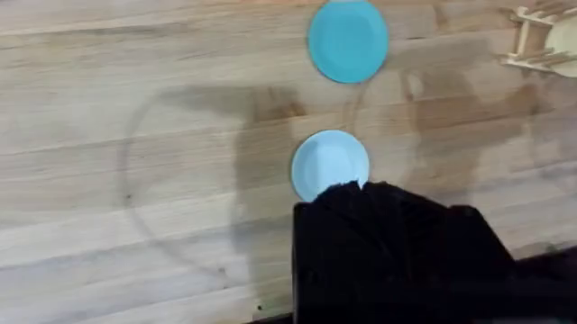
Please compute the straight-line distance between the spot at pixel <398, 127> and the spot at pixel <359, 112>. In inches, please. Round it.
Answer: 3 inches
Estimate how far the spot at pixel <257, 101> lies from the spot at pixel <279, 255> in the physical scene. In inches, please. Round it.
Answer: 9 inches
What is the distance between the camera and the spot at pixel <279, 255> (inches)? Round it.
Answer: 19 inches
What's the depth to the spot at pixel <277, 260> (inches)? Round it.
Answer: 19 inches
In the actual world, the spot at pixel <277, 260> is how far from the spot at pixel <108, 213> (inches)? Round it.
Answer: 9 inches
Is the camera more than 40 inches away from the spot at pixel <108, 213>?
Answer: No
